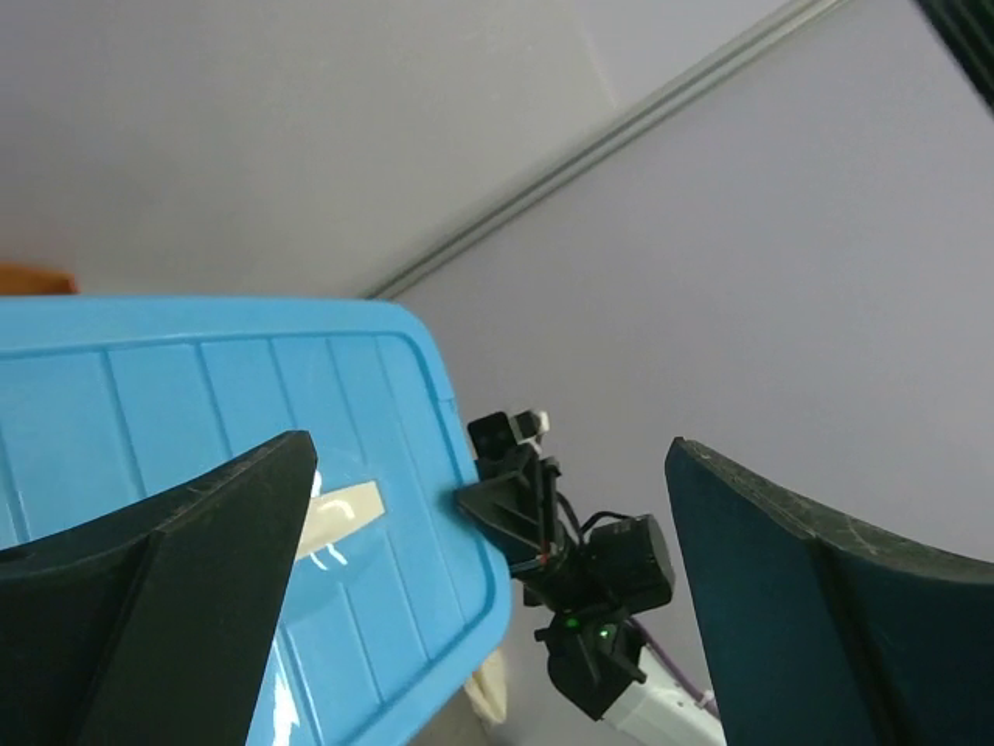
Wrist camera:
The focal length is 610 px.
does the gripper need to shift right to line up with the blue tray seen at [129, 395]
Reply YES or NO.
NO
If the gripper moves 20cm in the direction it points, is it still short of the blue tray, or not? Reply YES or NO.
NO
